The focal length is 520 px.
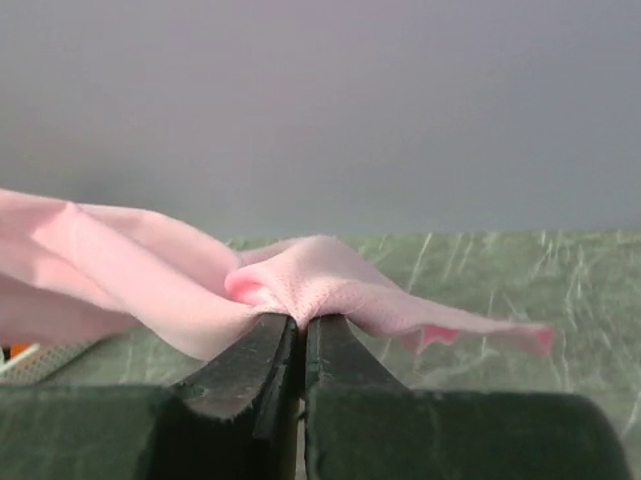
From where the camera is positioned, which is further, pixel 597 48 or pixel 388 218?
pixel 388 218

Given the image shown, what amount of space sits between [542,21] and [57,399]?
1.929 ft

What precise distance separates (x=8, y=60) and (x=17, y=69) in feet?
0.048

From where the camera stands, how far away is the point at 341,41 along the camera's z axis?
1.876 ft

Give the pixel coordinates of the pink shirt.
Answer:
(92,273)

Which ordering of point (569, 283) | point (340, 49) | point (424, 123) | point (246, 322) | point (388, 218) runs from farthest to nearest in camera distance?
point (388, 218) > point (569, 283) > point (424, 123) > point (340, 49) > point (246, 322)

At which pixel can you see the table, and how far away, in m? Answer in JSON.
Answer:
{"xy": [595, 273], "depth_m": 0.687}

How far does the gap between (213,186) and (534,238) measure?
0.480 m

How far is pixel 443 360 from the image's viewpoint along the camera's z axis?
662mm

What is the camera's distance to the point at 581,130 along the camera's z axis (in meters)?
0.610

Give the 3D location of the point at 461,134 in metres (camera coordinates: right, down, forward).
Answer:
(0.175, -0.131, 0.644)

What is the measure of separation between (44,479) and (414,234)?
0.786 m

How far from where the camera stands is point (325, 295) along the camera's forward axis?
12.0cm

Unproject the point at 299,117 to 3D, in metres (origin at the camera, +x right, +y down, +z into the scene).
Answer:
(-0.027, -0.157, 0.665)

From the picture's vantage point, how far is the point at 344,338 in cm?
9.9

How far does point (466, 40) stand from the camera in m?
0.546

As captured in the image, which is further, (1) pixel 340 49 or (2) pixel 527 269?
(2) pixel 527 269

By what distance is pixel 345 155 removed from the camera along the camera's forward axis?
27.62 inches

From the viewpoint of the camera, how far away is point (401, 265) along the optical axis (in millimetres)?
769
